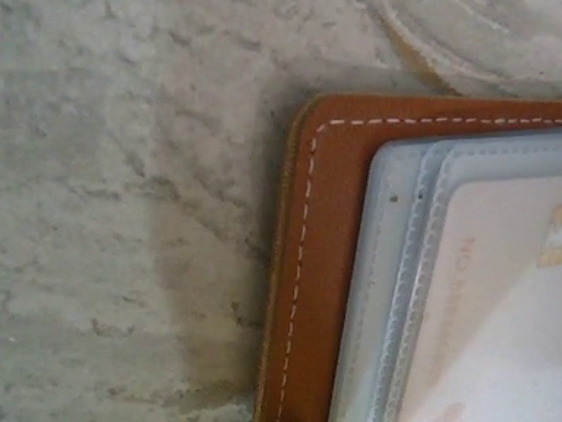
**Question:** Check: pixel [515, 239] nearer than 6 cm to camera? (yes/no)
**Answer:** no

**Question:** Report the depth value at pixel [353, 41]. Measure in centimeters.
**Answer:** 7.3 cm

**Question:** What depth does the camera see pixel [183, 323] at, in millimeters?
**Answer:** 78 mm

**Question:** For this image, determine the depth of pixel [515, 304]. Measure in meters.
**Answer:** 0.098 m

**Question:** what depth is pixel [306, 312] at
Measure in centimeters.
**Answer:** 8.0 cm

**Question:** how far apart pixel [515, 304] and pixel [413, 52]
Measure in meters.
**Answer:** 0.049 m

